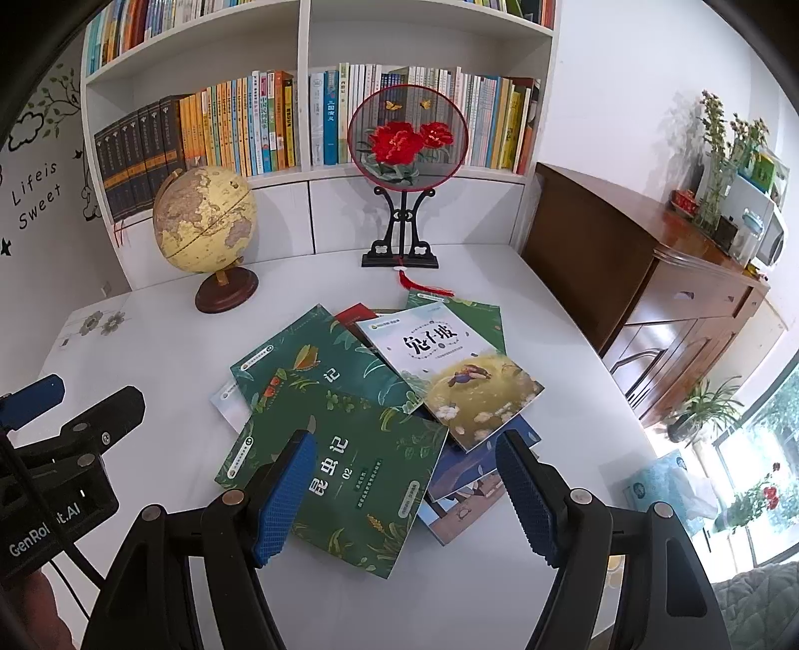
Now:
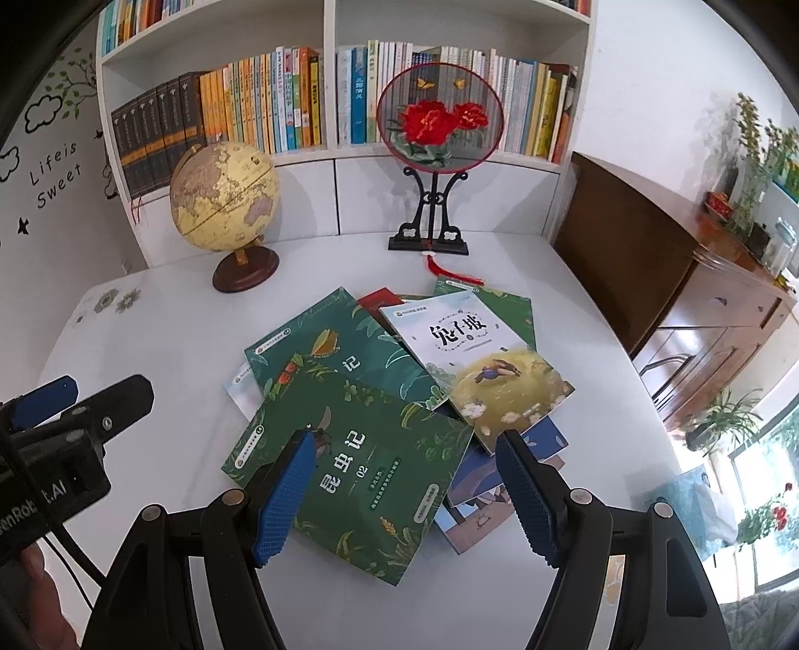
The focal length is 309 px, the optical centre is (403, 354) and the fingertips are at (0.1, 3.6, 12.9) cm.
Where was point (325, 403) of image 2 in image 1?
[310, 412]
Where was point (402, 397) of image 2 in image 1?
[380, 403]
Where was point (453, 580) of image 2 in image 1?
[439, 571]
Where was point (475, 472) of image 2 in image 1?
[452, 469]
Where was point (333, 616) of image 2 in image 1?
[330, 612]
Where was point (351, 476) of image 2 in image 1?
[338, 478]
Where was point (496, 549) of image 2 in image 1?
[479, 540]
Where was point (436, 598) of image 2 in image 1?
[425, 588]
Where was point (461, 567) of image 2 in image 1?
[446, 558]
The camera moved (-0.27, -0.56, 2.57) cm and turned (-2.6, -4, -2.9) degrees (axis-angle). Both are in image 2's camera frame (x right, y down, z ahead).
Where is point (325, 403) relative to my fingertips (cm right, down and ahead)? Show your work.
Match in image 1: (310, 412)
Lens distortion: too large to triangulate
Depth by eye ≈ 30.5 cm
Right of the camera ≈ -7.9 cm
Down from the camera ≈ 5.0 cm
Offset = (right, down, depth) - fingertips = (-7.9, 5.0, 30.5) - (0.1, 3.6, 12.9) = (-8.0, 1.4, 17.6) cm
Would the fingertips close on that exact spot? no
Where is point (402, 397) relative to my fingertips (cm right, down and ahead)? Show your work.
Match in image 1: (380, 403)
Lens distortion: small
Corrected for the turn = (380, 403) rotated by (2.6, 4, 2.9) degrees = (400, 388)
Shift in y = 388 - 397 = -9 px, too small to triangulate
Depth by eye ≈ 30.7 cm
Right of the camera = (x - centre x) * depth / focal length = (402 - 403) * 30.7 / 309 = -0.1 cm
Down from the camera = (y - centre y) * depth / focal length = (397 - 354) * 30.7 / 309 = 4.3 cm
Offset = (right, down, depth) - fingertips = (-0.1, 4.3, 30.7) - (0.1, 3.6, 12.9) = (-0.2, 0.7, 17.8) cm
Would the fingertips close on that exact spot? no
